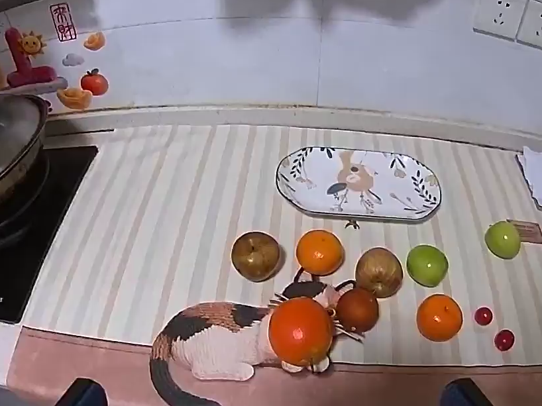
To put the oval plate at x=357, y=184 dead centre, is aiming the camera a bit more to the left the correct fix? No
If x were measured rightward from the left edge, which of the oval plate at x=357, y=184 and the image centre would have the higher x, the object or the centre? The object
